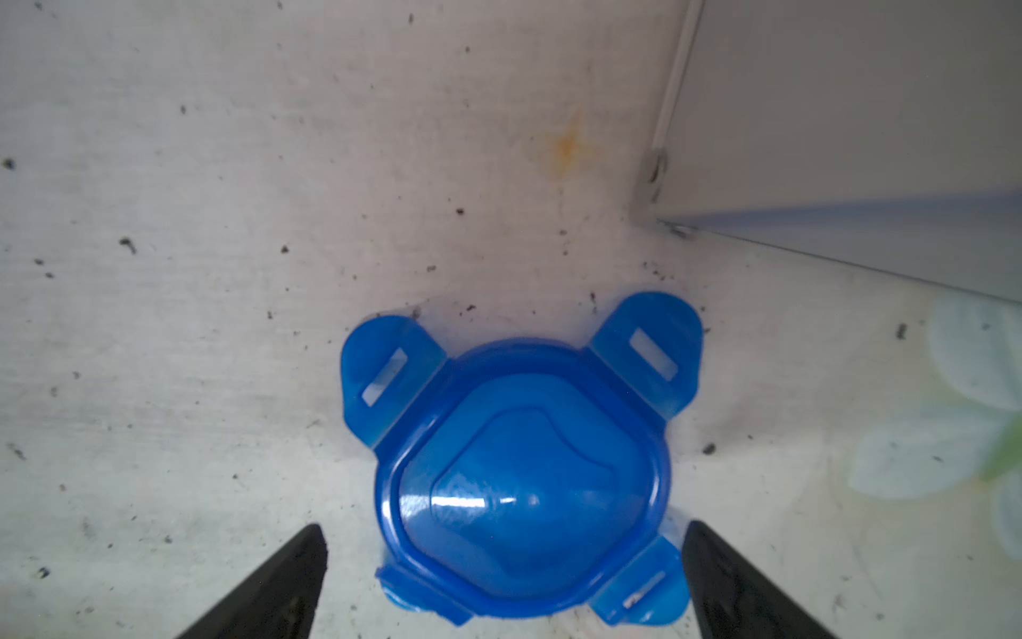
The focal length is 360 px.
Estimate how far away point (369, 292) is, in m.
0.10
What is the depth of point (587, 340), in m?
0.10
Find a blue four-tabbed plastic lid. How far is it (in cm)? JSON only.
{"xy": [516, 435], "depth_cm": 10.6}
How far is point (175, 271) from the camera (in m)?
0.10
